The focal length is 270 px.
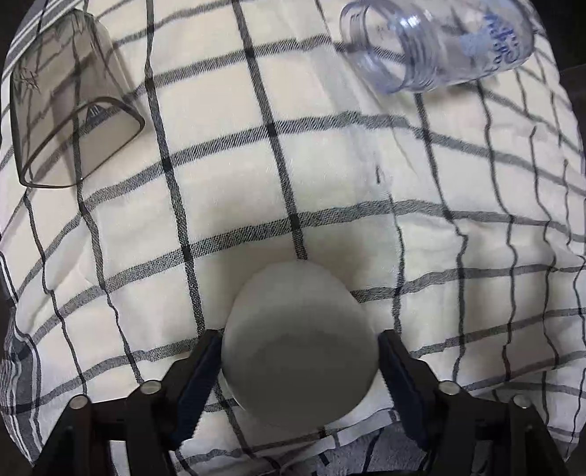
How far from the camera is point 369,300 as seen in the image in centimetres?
15.1

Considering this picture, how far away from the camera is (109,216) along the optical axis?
133mm

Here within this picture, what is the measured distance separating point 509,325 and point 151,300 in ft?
0.880

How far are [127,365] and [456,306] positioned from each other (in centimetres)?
22.8

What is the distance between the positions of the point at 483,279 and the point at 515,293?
0.047m

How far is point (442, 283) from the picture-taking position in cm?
15.4

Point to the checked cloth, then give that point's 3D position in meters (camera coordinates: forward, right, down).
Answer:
(258, 177), at (0.140, -0.018, -0.032)

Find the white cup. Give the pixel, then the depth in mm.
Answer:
[298,344], 84 mm

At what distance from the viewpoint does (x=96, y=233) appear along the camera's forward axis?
133mm

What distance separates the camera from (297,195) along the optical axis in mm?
143

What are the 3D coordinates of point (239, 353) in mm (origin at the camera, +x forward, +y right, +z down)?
(86, -19, 39)

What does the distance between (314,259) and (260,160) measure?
0.060 metres

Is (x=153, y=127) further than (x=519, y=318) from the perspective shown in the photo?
No

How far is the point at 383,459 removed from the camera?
188 mm

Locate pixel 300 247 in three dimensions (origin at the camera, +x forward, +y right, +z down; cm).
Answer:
(14.5, 0.4, 0.5)

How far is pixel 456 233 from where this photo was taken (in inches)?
5.92

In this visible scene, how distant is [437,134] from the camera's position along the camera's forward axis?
0.146 m

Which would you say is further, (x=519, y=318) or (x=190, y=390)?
(x=519, y=318)
